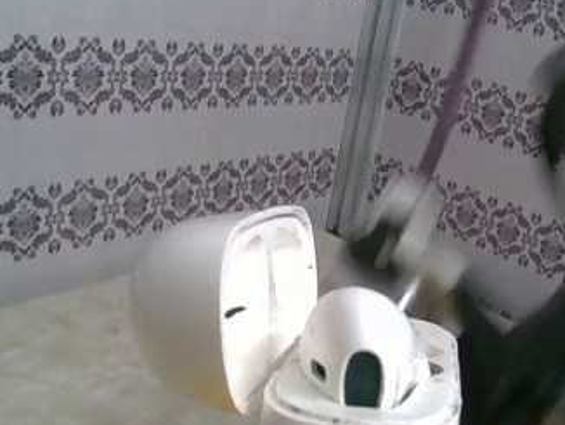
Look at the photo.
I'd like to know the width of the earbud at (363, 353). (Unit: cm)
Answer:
1.3 centimeters
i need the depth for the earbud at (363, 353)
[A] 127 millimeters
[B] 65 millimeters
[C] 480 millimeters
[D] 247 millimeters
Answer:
B
